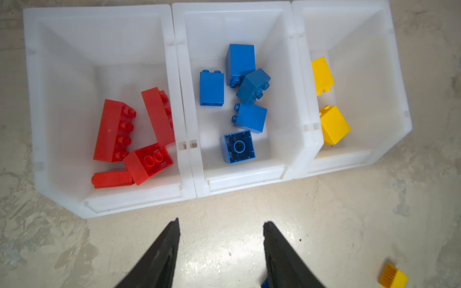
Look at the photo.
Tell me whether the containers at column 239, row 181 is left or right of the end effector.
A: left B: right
B
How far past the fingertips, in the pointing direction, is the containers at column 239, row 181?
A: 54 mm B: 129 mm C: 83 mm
C
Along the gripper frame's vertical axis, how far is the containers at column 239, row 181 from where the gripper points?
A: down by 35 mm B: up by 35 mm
A
